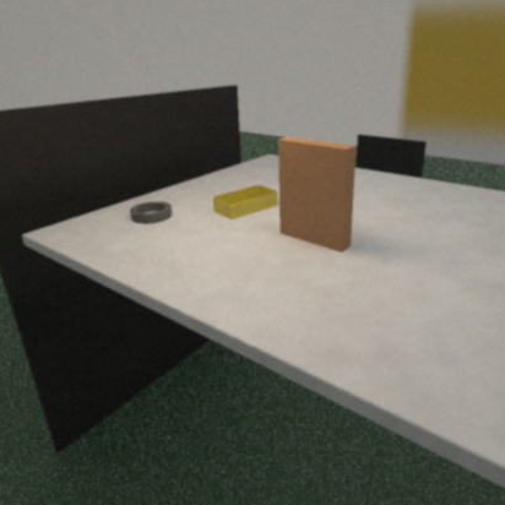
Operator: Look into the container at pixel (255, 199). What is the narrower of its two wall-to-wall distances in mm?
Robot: 92
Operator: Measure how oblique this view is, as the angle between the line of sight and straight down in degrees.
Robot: 63
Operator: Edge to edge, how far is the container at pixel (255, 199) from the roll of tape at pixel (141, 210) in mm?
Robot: 113
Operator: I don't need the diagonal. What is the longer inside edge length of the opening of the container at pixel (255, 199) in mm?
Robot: 164
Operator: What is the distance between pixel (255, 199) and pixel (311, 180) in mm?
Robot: 269
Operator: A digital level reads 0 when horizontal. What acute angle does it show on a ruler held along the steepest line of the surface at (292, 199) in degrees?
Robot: 90
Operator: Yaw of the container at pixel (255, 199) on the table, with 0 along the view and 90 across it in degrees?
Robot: 54
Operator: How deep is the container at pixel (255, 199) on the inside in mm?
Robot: 38
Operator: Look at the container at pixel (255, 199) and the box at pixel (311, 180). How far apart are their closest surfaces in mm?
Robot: 146
